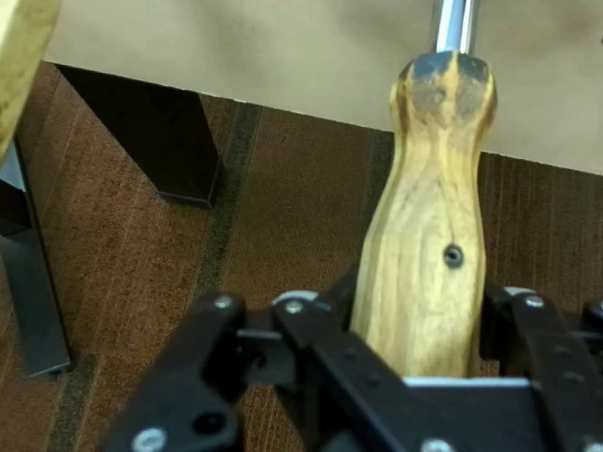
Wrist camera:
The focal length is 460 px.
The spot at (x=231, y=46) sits 358 mm from the camera.
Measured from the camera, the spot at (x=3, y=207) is 839 mm away.
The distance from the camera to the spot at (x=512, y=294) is 126 mm.
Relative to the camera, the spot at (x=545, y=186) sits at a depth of 1057 mm.
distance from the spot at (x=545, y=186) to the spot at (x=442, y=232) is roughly 1072 mm
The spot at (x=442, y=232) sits 130 mm from the camera.
